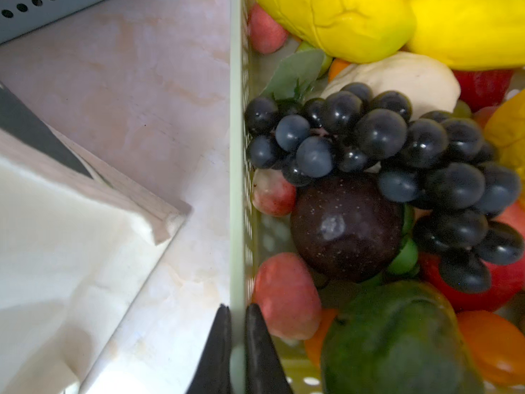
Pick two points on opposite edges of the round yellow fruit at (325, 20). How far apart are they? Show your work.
Actual span ≈ 7.9 cm
Endpoints: (276, 20), (415, 20)
Span in the image = 415 - 276 = 139 px
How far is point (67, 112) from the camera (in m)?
0.219
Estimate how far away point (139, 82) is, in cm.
22.5
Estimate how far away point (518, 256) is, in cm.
8.8
